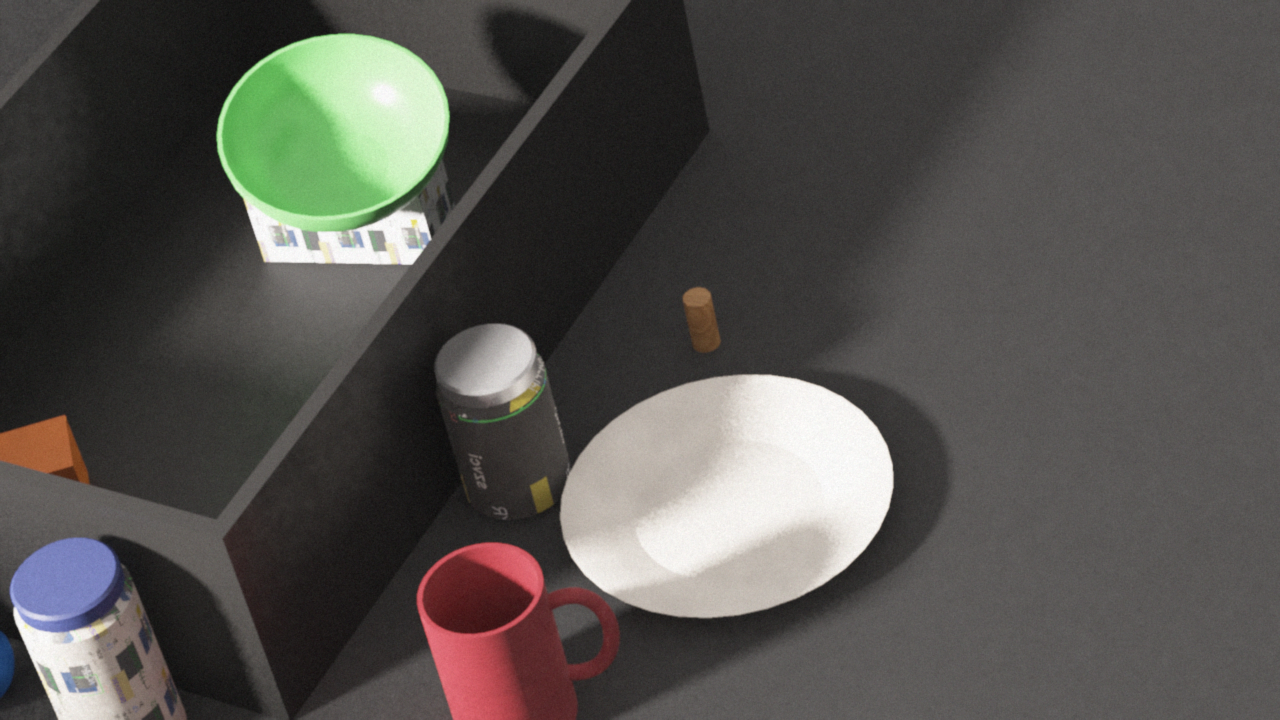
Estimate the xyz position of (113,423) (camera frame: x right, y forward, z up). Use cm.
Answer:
(-36.8, 234.5, -4.4)

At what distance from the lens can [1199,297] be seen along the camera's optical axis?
2.255 meters

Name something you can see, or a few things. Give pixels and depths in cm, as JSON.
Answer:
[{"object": "jar", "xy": [501, 421], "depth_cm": 214.5}, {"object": "plate", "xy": [726, 496], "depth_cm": 218.9}]

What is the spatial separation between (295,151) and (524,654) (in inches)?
20.71

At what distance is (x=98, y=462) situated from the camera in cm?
231.9

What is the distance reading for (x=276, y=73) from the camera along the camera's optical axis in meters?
2.375

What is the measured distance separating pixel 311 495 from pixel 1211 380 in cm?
59.4

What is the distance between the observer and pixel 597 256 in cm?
235.5

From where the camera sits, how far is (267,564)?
2052 millimetres

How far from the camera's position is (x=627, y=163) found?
236.6 cm

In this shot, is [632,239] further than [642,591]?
Yes

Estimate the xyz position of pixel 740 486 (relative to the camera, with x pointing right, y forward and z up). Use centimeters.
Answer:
(6.6, 219.4, -8.3)

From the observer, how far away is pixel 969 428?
2.202 meters

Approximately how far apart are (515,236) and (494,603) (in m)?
0.290

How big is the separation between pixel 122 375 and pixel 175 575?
1.169 ft

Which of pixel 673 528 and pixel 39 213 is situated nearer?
pixel 673 528

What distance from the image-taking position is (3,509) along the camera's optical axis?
210.0 cm
